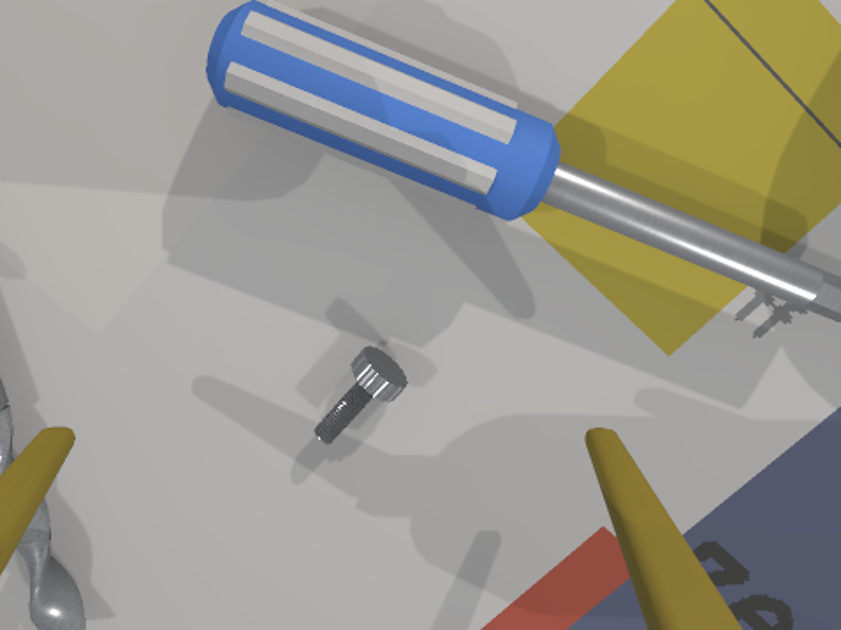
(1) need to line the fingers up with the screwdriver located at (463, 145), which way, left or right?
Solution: right
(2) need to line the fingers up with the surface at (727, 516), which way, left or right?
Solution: right
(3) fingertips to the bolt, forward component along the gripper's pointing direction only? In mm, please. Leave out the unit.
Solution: 11
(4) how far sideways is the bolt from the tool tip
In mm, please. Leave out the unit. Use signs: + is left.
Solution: -7
